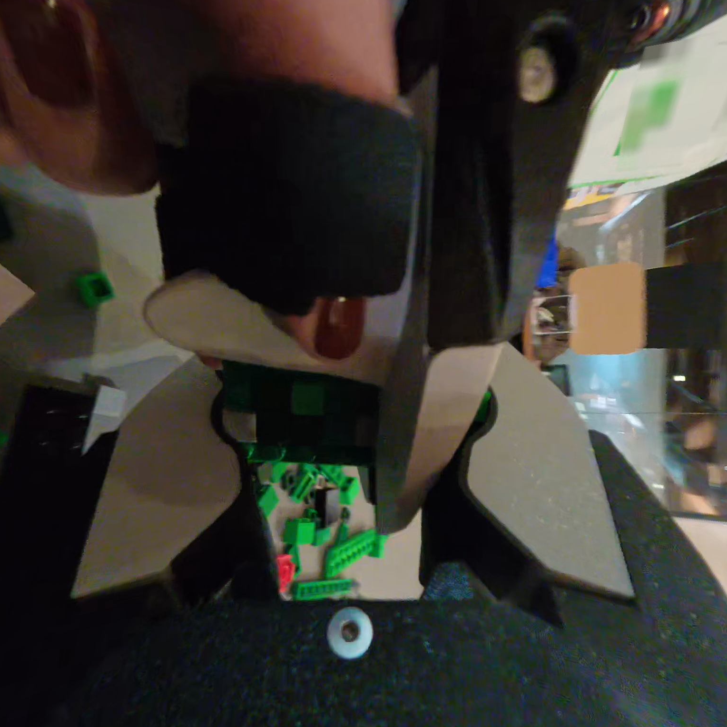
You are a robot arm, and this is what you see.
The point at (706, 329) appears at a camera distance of 1274 millimeters.
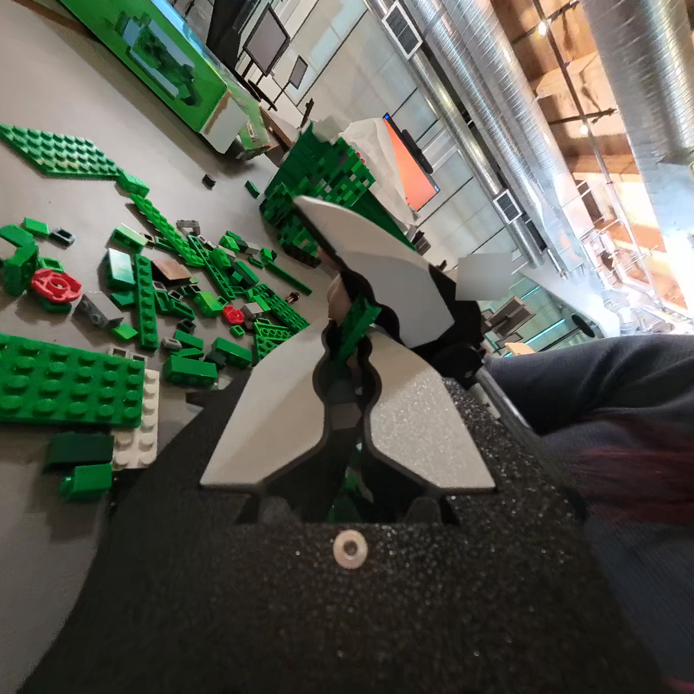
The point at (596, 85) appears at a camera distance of 3284 millimeters.
